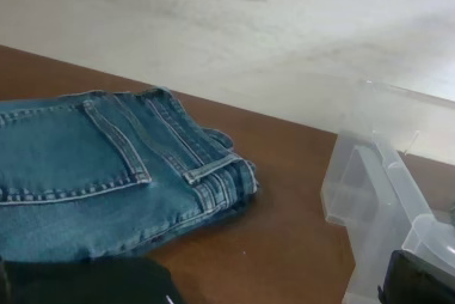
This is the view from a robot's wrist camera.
In this wrist-cam shot, is the container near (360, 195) on the left or the right side of the fingers? Answer: Right
Please report the left/right offset of the jeans near (73, 177) from the gripper. Answer: 10.2 cm to the left
How much distance separates the camera from the jeans near (73, 177)? Answer: Approximately 31.1 cm
How far forward along the gripper's pointing direction does the container sit relative to the gripper's fingertips? Answer: Approximately 24.1 cm
